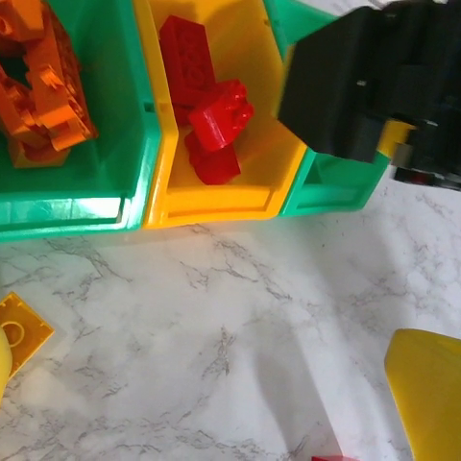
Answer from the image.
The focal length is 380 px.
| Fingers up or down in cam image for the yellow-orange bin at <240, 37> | up |
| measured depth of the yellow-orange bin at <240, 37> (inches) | 12 |
